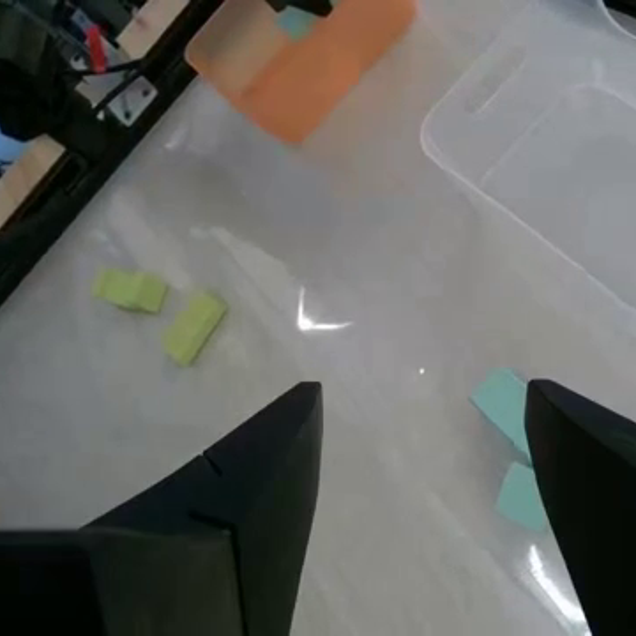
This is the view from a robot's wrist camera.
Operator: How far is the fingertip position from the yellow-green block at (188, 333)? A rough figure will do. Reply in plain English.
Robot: The yellow-green block at (188, 333) is located 16 inches from the end effector's fingertips.
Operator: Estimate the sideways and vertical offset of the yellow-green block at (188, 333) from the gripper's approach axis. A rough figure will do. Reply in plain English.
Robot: The alignment correction needed for the yellow-green block at (188, 333) in the gripper frame is 7 inches left and 5 inches down.
